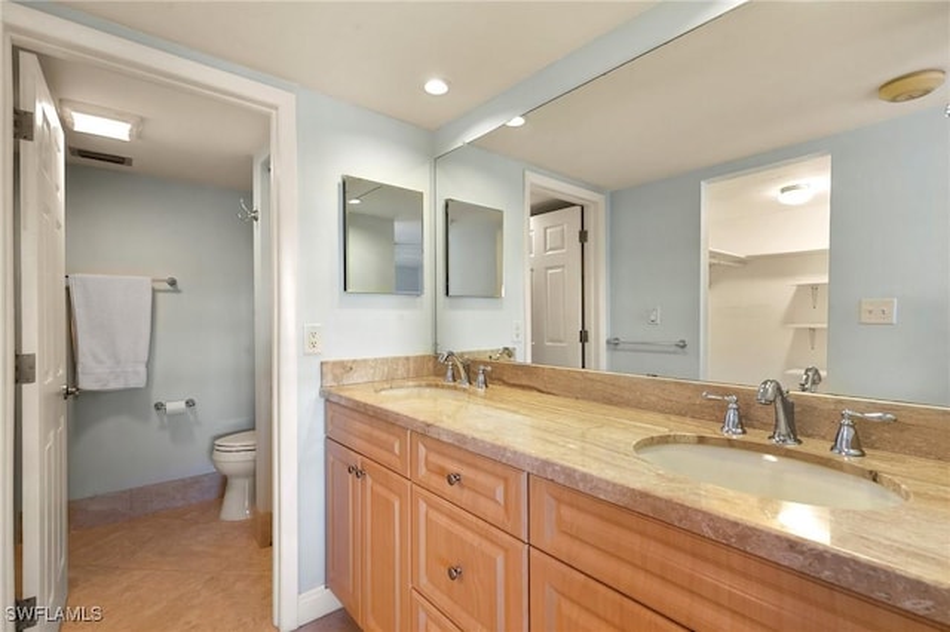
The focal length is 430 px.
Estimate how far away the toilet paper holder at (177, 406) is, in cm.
279.1
